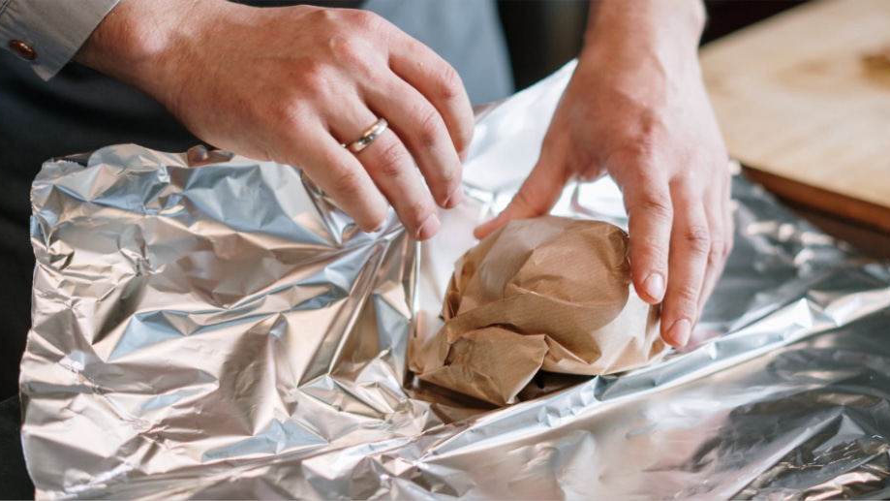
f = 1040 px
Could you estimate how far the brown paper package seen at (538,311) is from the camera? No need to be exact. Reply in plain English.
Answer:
From where the picture was taken, the brown paper package seen at (538,311) is about 52 cm away.
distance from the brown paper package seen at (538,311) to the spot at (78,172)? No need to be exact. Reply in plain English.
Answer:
The brown paper package seen at (538,311) and the spot at (78,172) sit about 25 cm from each other.
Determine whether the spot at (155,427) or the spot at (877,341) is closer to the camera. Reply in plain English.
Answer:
Checking the spot at (155,427) against the spot at (877,341), the one with less depth is the spot at (155,427).
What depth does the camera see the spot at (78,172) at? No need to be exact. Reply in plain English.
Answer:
As far as I can tell, the spot at (78,172) is 54 cm from the camera.
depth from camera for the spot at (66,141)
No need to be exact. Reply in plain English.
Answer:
From the viewpoint of this photo, the spot at (66,141) is 59 cm away.
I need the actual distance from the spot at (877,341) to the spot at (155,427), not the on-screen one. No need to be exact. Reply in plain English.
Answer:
The distance of the spot at (877,341) from the spot at (155,427) is about 39 cm.
